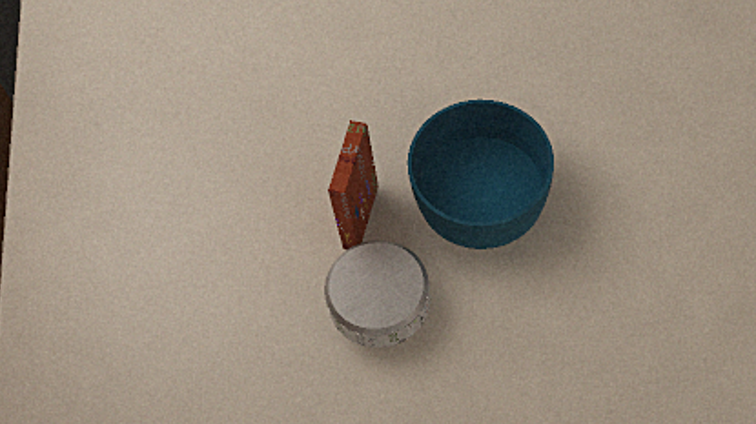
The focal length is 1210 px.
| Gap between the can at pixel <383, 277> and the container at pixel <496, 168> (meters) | 0.032 |
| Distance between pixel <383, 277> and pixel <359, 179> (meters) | 0.082 |
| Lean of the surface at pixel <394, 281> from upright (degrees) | 90 |
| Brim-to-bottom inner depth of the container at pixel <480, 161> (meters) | 0.049 |
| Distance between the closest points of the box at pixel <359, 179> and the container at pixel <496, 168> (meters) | 0.029 |
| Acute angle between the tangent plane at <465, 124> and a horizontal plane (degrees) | 84 |
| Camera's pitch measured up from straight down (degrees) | 29 |
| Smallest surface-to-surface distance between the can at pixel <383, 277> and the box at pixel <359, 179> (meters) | 0.008 |
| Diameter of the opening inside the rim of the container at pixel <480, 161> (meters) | 0.116 |
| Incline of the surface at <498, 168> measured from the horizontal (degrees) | 0 |
